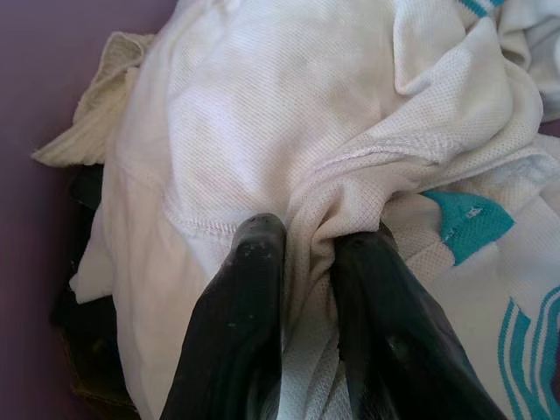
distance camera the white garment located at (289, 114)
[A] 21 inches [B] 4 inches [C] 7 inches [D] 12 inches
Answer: B
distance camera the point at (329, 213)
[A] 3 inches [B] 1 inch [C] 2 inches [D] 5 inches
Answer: A
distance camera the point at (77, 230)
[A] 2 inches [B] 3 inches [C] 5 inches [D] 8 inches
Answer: D
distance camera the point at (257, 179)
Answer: 4 inches.
